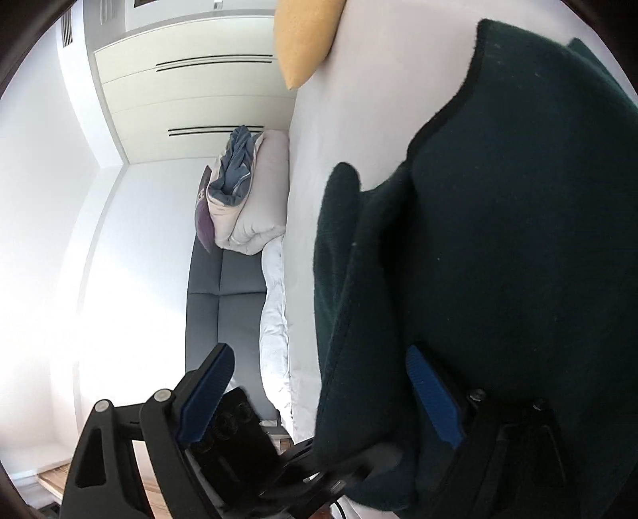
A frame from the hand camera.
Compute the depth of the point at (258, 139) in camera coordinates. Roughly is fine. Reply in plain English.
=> Its depth is about 1.2 m.
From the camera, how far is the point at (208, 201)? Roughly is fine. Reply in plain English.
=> The point at (208, 201) sits about 1.1 m away.
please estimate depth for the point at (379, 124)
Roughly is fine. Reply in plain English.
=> The depth is 0.2 m.
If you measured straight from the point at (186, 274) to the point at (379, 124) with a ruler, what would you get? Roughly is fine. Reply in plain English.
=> ~1.8 m
